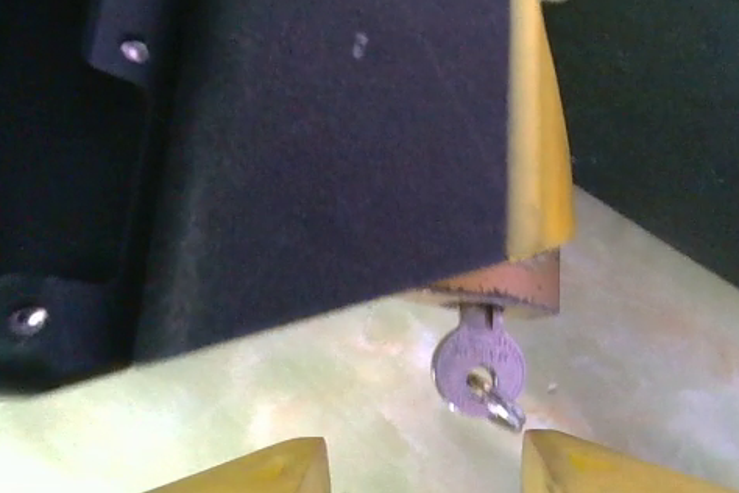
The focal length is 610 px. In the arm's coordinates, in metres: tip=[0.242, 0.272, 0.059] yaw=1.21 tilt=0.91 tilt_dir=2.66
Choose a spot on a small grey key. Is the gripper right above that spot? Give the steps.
Small grey key: at (474, 367)
Where the gripper would land: (393, 485)
Gap right in the picture ≈ 0.007 m
Gap up in the picture ≈ 0.013 m
Picture right, in the arm's axes = (cos(yaw), sin(yaw)) = (cos(1.21), sin(1.21)) = (0.353, 0.936)
Picture up, in the arm's axes = (-sin(yaw), cos(yaw)) = (-0.936, 0.353)
Move = gap right × picture right + gap up × picture up = 0.007 × (0.353, 0.936) + 0.013 × (-0.936, 0.353) = (-0.010, 0.011) m
Goal = tip + move = (0.242, 0.272) + (-0.010, 0.011) = (0.232, 0.283) m
Length of the move = √((-0.010)² + 0.011²) = 0.015 m
Lined up (within 0.02 m)? 0.015 < 0.02, so yes
